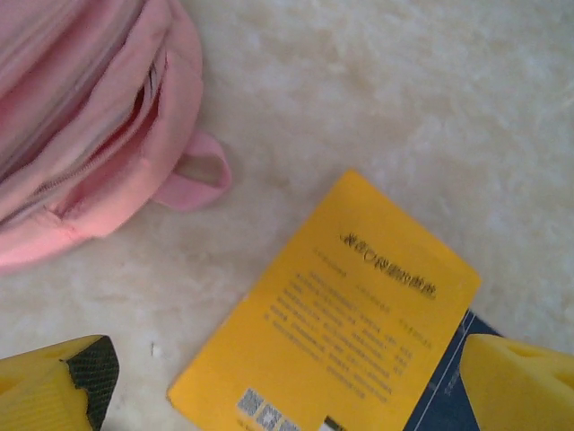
The gripper's remaining advance to be level with the bag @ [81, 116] is 12.3cm.
The gripper's remaining advance to be level with the yellow book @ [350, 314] is 12.8cm.
Measured sideways from the fingers, the position of the yellow book is 4.5cm to the right.
